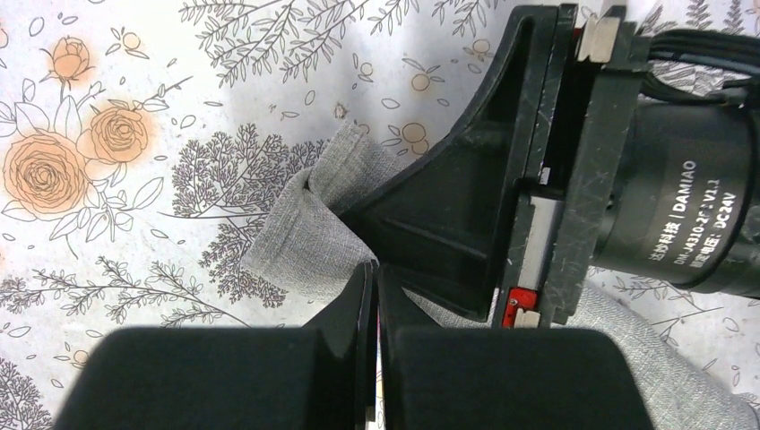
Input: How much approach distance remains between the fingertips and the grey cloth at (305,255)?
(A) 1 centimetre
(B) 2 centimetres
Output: A
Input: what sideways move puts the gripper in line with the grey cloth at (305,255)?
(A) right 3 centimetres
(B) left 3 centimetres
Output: B
